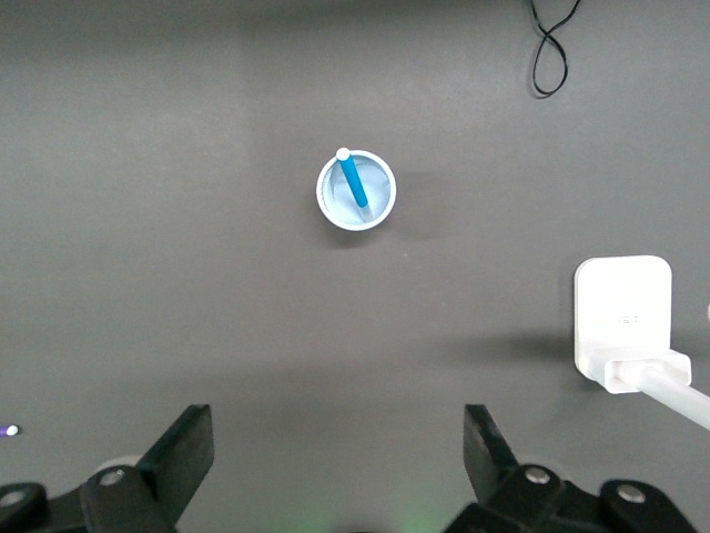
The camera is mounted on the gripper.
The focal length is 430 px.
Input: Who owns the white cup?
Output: I can't tell from the photo who owns it.
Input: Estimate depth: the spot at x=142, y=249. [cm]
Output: 62.1 centimetres
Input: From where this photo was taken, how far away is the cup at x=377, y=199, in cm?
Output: 57.7 centimetres
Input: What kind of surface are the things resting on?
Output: They are on a plain, smooth grey surface.
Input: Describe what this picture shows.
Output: Seen from above, a white cup holds a blue and white pen-like object, with a white device on the right, a thin black cord at the top and black gripper fingers at the bottom.
